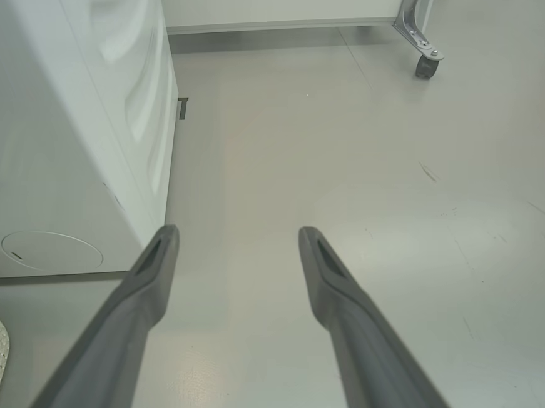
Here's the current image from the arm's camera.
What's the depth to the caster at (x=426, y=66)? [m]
0.738 metres

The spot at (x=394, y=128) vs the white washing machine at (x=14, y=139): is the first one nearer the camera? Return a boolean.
false

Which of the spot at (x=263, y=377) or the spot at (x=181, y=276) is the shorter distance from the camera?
the spot at (x=263, y=377)

